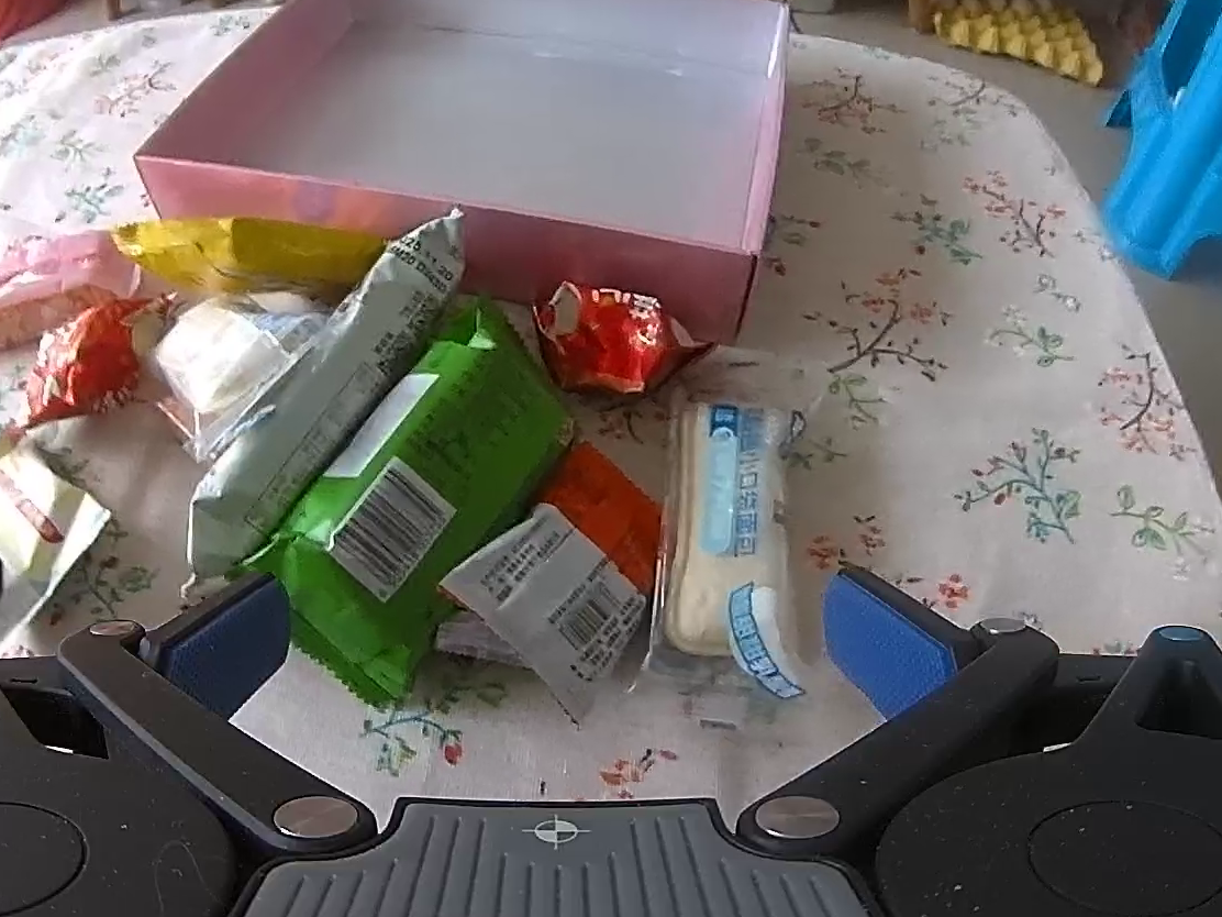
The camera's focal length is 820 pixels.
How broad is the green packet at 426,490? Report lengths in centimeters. 4.8 centimeters, roughly.
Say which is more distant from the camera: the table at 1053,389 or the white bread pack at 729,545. The table lies farther out.
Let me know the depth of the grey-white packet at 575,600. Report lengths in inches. About 9.3 inches.
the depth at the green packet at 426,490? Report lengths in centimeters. Somewhere near 22.9 centimeters.
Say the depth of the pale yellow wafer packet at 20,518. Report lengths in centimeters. The depth is 25.4 centimeters.
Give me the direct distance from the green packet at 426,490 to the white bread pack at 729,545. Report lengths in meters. I'd say 0.095 meters.
